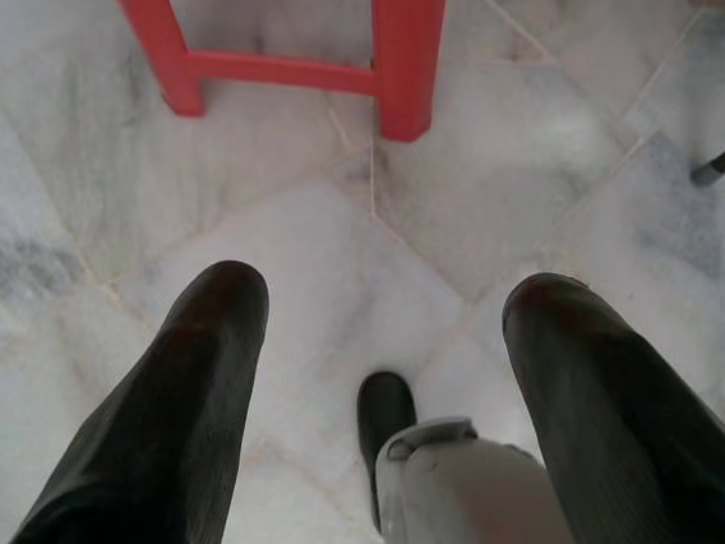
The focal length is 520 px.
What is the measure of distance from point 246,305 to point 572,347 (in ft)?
0.18

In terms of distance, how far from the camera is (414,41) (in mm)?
479

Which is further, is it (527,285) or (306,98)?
(306,98)

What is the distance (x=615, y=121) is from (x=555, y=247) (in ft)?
0.62

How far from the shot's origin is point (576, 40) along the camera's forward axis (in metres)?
0.70

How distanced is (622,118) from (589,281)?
0.22m

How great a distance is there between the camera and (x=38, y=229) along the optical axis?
66.1 cm

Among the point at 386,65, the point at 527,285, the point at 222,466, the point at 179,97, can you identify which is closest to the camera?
the point at 222,466

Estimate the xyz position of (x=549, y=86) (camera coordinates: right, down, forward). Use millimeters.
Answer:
(248, -247, 692)

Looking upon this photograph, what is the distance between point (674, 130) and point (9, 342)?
906mm

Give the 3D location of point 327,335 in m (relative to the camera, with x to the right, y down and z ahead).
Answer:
(-0.045, 0.079, 0.648)

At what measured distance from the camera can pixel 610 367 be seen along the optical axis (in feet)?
0.23

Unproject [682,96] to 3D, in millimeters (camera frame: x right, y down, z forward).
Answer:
(424, -233, 693)

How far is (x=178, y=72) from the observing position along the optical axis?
568 mm

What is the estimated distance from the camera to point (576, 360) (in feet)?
0.25

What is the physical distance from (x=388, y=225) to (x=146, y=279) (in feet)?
1.04

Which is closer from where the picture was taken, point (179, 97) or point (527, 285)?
point (527, 285)

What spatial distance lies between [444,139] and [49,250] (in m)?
0.53

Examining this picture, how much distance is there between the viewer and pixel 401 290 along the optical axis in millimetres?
656

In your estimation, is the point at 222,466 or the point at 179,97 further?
the point at 179,97

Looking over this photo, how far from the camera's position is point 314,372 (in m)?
0.64

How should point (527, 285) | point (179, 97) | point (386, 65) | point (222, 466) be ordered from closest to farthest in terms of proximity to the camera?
point (222, 466)
point (527, 285)
point (386, 65)
point (179, 97)

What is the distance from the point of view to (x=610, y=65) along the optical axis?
696 millimetres
